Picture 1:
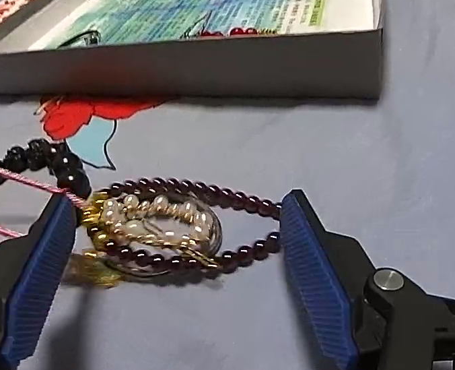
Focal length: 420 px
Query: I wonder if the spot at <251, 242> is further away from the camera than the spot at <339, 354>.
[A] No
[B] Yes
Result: [B]
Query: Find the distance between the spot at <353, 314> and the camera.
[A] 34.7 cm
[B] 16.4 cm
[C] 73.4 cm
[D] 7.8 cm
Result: [D]
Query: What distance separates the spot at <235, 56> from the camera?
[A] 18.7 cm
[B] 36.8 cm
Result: [A]
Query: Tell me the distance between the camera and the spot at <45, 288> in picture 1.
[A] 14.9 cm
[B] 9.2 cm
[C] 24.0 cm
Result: [B]
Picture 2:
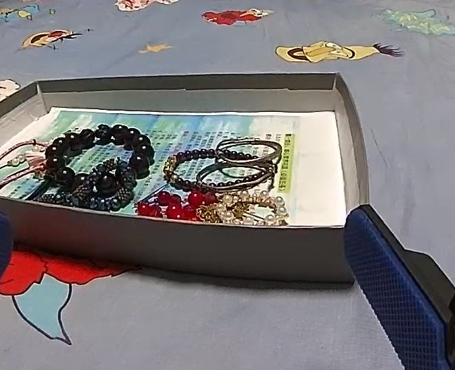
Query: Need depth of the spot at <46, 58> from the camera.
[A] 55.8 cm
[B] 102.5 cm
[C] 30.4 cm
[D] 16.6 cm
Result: [A]
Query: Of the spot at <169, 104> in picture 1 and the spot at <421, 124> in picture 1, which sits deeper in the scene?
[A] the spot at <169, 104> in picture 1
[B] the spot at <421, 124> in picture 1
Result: [A]
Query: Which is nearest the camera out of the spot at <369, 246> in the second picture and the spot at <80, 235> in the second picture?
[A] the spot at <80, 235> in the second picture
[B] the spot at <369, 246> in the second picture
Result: [B]
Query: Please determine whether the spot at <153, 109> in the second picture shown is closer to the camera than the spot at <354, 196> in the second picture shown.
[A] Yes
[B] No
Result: [B]
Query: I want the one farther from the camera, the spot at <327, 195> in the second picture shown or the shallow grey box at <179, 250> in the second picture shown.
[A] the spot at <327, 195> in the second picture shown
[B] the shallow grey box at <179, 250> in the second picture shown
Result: [A]
